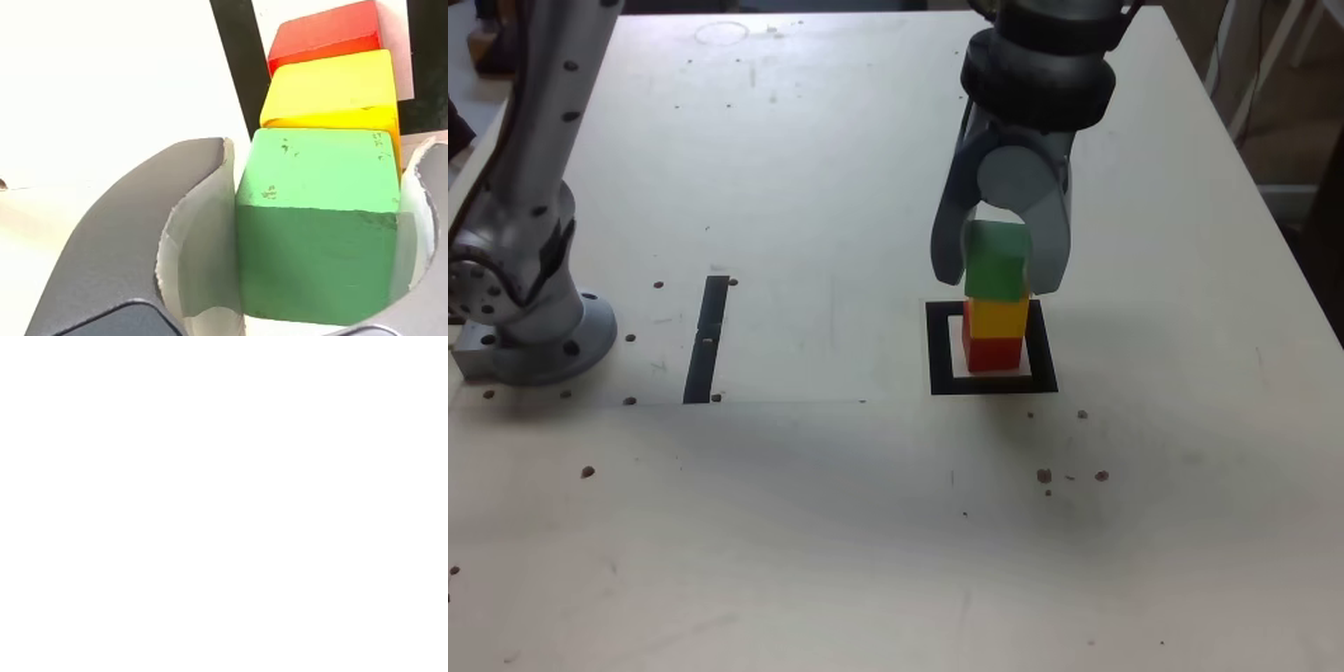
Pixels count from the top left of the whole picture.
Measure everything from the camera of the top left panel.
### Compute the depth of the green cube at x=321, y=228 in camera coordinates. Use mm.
109 mm.

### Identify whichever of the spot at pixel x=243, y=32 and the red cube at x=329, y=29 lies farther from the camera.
The spot at pixel x=243, y=32.

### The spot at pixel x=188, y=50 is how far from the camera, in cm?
23.1 cm.

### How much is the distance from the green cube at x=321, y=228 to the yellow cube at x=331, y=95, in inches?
2.2 in.

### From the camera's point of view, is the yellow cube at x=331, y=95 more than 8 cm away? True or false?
True.

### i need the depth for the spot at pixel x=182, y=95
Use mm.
245 mm.

